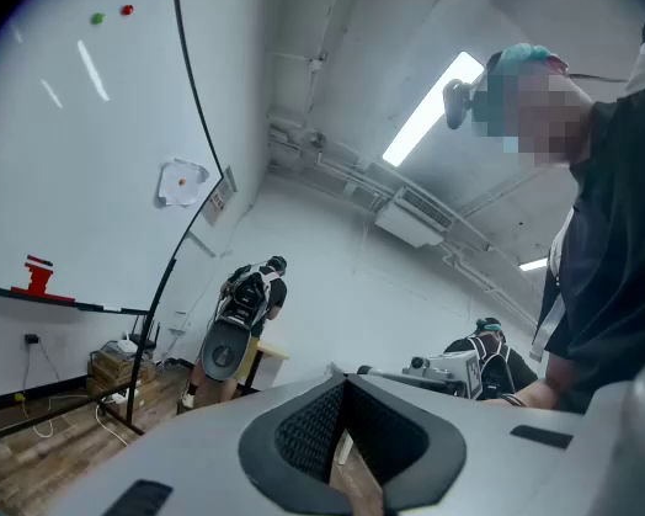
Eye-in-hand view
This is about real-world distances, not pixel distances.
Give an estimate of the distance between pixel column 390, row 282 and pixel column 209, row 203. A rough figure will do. 9 ft.
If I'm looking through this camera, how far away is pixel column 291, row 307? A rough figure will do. 8 ft.
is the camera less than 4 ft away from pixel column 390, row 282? No.
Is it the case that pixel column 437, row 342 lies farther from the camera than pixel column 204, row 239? Yes.
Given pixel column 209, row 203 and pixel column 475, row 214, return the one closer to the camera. Pixel column 209, row 203.
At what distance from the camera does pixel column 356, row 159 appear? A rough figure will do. 8 ft.
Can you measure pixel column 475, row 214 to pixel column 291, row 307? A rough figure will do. 10 ft.
